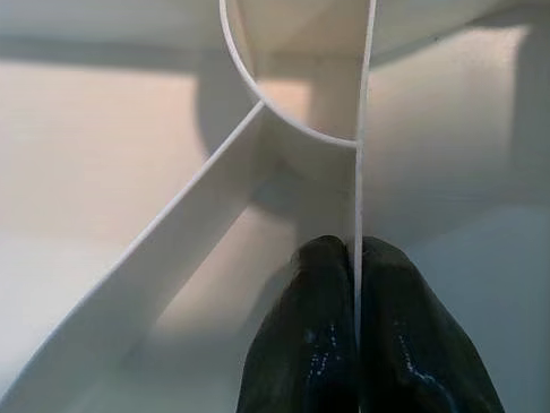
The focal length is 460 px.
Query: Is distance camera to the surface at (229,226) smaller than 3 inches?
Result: no
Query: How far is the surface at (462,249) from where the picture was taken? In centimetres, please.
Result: Estimated at 10.9 centimetres.
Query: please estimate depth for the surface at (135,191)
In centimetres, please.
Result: Its depth is about 12.9 centimetres.
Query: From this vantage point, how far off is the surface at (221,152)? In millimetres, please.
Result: Close to 99 millimetres.
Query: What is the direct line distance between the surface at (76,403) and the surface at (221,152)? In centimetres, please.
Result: The distance is about 6.6 centimetres.
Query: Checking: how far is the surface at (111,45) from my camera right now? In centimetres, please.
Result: It's 14.3 centimetres away.
